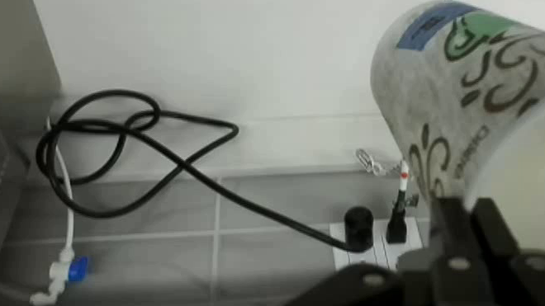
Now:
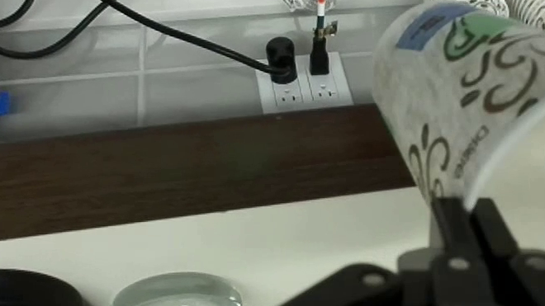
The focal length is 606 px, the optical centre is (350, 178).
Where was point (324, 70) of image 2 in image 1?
[402, 239]
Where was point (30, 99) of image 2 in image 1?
[108, 259]
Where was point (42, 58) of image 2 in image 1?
[122, 216]
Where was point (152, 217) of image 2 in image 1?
out of view
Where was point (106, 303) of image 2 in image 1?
out of view
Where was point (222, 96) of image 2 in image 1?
[297, 264]
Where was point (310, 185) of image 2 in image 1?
out of view
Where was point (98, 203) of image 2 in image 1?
out of view
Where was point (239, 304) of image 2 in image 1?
out of view
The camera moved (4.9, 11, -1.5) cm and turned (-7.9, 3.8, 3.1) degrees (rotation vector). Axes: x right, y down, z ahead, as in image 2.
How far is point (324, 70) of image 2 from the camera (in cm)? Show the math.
In image 1: (402, 239)
Lens distortion: small
Without the rotation = (402, 239) rotated by (7.9, -3.8, -3.1) degrees = (362, 153)
Shift in y = 153 - 70 = 83 px
Pixels from centre = 153 - 178 = -25 px
Depth = (focal length * move down - pixels from centre * move ahead) / shift = (606 * 11 - (-25) * (-1.5)) / 83 = (6666 - 37.5) / 83 = 6628.5 / 83 = 79.9 cm
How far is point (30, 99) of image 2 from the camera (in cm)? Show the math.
In image 1: (108, 259)
Lens distortion: small
Without the rotation = (108, 259) rotated by (7.9, -3.8, -3.1) degrees = (65, 190)
Shift in y = 190 - 99 = 91 px
Pixels from centre = 190 - 178 = 12 px
Depth = (focal length * move down - pixels from centre * move ahead) / shift = (606 * 11 - 12 * (-1.5)) / 91 = (6666 - (-18)) / 91 = 6684 / 91 = 73.5 cm
